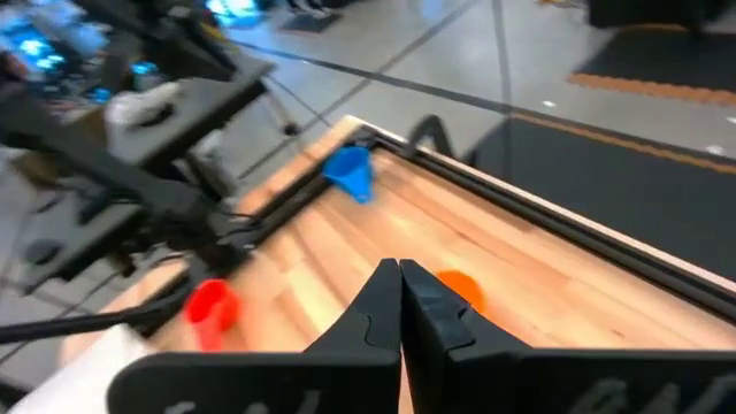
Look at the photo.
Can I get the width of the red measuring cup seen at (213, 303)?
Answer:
Roughly 79 mm
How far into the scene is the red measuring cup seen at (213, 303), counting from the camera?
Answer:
Roughly 585 mm
